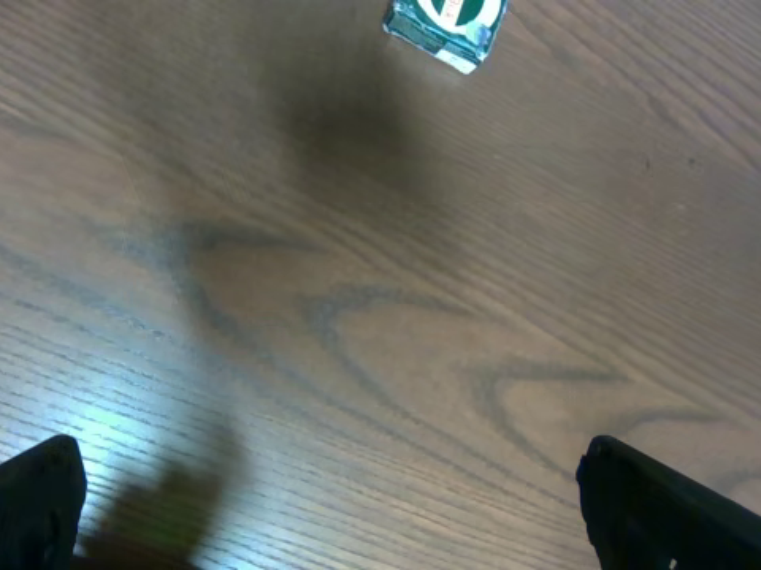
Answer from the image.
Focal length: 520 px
Report the horizontal and vertical correction that brings the gripper in line with the green packet. Tell me briefly.
Correction is 7 centimetres right and 8 centimetres up.
Robot self-check: advance 20 centimetres in gripper direction; still short of the green packet?
yep
